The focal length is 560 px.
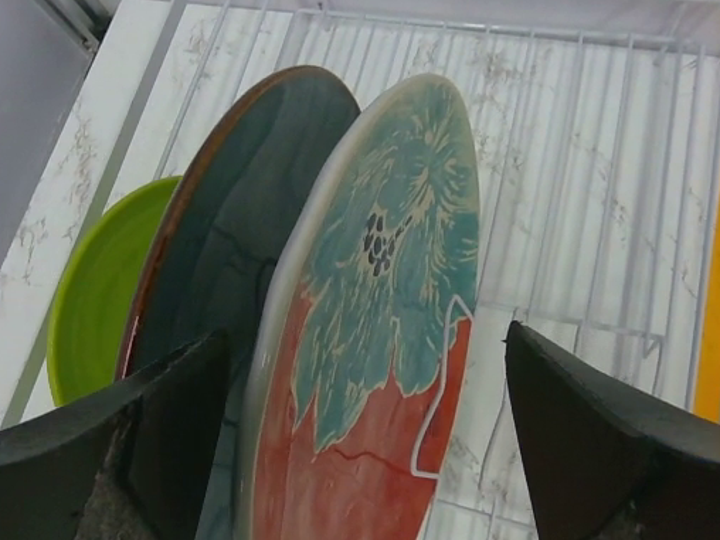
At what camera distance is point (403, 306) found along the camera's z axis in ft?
0.72

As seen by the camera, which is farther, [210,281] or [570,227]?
[570,227]

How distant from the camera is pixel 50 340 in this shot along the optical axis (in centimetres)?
22.1

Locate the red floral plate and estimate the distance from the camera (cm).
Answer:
[364,356], 19.0 cm

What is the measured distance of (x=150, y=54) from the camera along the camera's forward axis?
1.466 ft

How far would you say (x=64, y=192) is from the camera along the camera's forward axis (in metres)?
0.42

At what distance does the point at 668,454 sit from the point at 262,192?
0.14m

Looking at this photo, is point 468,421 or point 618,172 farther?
point 618,172

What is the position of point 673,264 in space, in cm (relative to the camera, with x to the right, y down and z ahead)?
(18.4, -0.3, 31.9)

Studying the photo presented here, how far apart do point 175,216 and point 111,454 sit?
0.230 feet

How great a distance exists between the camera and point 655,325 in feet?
1.03

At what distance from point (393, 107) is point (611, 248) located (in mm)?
223

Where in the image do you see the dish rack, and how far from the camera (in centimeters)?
(591, 172), 34.7 centimeters

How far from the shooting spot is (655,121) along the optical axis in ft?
1.14

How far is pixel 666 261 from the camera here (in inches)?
12.66

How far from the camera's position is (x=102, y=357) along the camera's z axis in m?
0.24

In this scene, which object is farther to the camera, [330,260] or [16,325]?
[16,325]

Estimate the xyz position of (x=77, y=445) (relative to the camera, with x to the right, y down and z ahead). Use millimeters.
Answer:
(-38, 24, 75)

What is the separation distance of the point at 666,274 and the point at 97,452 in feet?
1.07

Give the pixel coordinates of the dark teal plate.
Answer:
(230,243)
